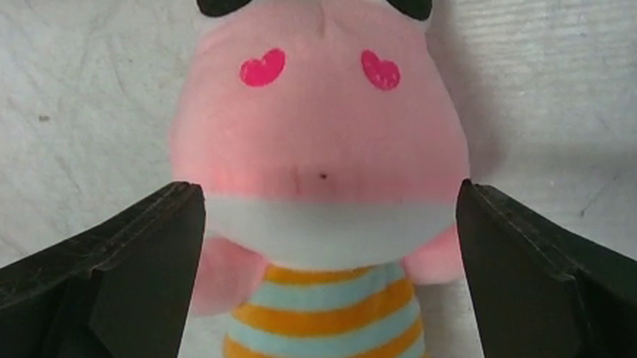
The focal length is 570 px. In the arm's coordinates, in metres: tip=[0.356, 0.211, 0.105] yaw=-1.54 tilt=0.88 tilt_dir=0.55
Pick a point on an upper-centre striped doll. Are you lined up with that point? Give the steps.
Upper-centre striped doll: at (319, 138)
Where the gripper would land if it went straight down: (379, 162)
Gap right in the image ~ -0.016 m
Gap up in the image ~ 0.007 m
Image right, in the arm's axes = (cos(yaw), sin(yaw)) = (cos(-1.54), sin(-1.54)) = (0.031, -1.000)
Image up, in the arm's axes = (-sin(yaw), cos(yaw)) = (1.000, 0.031)
Move = gap right * image right + gap up * image up = -0.016 * (0.031, -1.000) + 0.007 * (1.000, 0.031) = (0.007, 0.016) m
New position = tip + move = (0.356, 0.211) + (0.007, 0.016) = (0.363, 0.227) m
Distance to move = sqrt(0.007**2 + 0.016**2) = 0.017 m
Lined up (within 0.02 m)? 0.017 < 0.02, so yes
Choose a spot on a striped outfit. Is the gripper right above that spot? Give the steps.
Striped outfit: at (325, 352)
Where the gripper would land if it went straight down: (379, 162)
Gap right in the image ~ -0.022 m
Gap up in the image ~ -0.073 m
Image right, in the arm's axes = (cos(yaw), sin(yaw)) = (cos(-1.54), sin(-1.54)) = (0.031, -1.000)
Image up, in the arm's axes = (-sin(yaw), cos(yaw)) = (1.000, 0.031)
Move = gap right * image right + gap up * image up = -0.022 * (0.031, -1.000) + (-0.073) * (1.000, 0.031) = (-0.074, 0.020) m
New position = tip + move = (0.356, 0.211) + (-0.074, 0.020) = (0.282, 0.231) m
Distance to move = sqrt((-0.074)**2 + 0.020**2) = 0.077 m
Lined up (within 0.02 m)? 0.077 >= 0.02, so no
